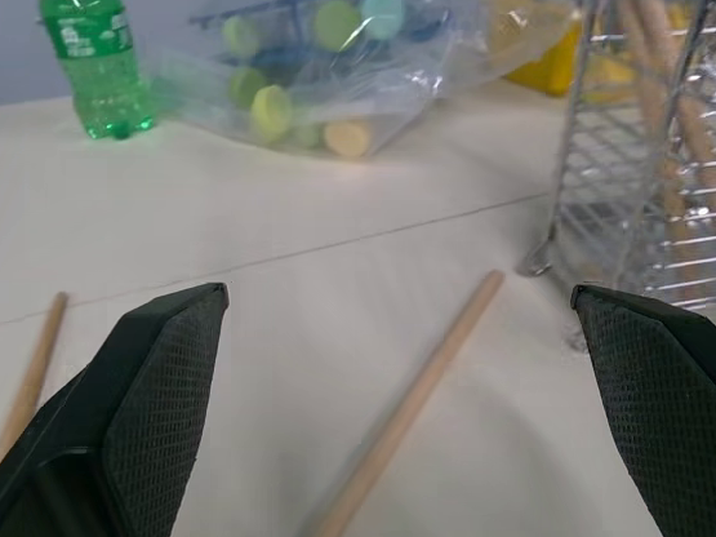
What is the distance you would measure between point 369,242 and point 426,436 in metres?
0.129

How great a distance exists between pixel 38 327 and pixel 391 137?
254 mm

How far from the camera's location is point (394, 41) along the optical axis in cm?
35.6

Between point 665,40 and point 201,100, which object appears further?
point 201,100

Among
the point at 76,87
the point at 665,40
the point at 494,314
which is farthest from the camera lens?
the point at 76,87

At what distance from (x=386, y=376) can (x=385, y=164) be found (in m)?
0.196

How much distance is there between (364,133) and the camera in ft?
1.185

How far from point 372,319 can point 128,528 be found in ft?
0.566

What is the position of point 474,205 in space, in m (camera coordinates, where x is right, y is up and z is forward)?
(0.069, 0.037, 0.309)

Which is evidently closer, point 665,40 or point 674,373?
point 674,373

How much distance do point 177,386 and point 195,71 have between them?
1.336 ft

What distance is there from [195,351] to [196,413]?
0.010 metres

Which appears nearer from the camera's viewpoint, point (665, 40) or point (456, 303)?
point (665, 40)

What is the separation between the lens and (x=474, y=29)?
0.379 meters

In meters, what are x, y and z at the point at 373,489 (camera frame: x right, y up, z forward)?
(0.005, -0.071, 0.163)

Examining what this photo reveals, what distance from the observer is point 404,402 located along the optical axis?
0.191m

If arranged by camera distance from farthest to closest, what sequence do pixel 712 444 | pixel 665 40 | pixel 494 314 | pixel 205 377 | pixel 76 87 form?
pixel 76 87
pixel 494 314
pixel 665 40
pixel 205 377
pixel 712 444

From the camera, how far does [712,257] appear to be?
0.199 metres

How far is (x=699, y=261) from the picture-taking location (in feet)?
0.656

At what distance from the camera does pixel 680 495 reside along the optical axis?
7.0 centimetres

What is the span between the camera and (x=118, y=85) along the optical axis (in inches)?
16.11

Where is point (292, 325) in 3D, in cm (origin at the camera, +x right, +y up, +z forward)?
(-3.0, -2.6, 22.8)

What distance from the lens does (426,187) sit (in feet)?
1.084
